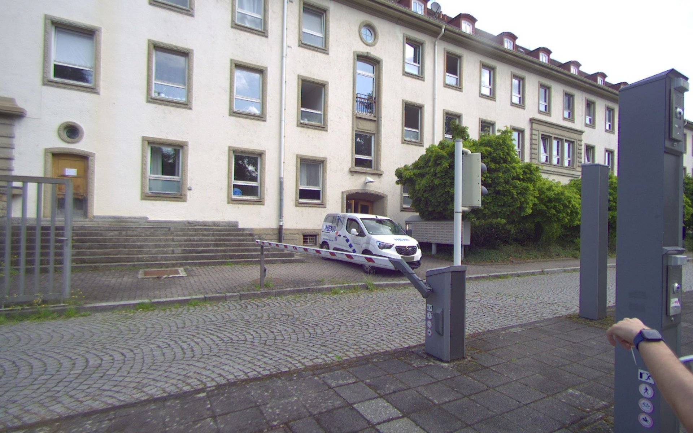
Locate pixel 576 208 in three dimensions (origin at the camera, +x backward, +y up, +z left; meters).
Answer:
(-5.34, 0.16, -3.42)

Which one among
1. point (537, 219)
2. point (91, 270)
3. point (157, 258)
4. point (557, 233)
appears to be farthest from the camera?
point (557, 233)

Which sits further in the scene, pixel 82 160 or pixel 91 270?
pixel 82 160

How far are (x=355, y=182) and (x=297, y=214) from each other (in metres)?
3.40

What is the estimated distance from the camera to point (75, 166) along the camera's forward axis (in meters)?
12.3

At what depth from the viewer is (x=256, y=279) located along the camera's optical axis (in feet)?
28.4

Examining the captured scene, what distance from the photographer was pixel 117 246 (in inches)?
405

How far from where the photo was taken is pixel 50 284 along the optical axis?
301 inches

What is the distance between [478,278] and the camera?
11.4 meters

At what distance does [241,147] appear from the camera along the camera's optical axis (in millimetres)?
14833

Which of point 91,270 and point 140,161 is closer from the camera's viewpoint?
point 91,270

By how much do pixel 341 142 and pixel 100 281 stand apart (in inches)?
461

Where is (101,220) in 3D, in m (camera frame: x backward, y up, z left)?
(-11.98, -0.03, 8.36)

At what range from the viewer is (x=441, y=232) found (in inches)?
605

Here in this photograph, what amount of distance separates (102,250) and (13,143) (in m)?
5.06

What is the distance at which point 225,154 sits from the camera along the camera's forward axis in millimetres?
14516

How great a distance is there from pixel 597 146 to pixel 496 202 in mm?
21450

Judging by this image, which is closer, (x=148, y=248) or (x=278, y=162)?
(x=148, y=248)

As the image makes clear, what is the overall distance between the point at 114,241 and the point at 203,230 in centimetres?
257

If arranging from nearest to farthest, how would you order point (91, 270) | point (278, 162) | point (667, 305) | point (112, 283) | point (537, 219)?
point (667, 305), point (112, 283), point (91, 270), point (278, 162), point (537, 219)

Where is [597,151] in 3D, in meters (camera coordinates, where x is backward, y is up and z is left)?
(-28.93, 5.27, -20.24)

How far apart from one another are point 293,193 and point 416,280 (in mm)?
7702

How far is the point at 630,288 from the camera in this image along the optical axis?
28.7 feet
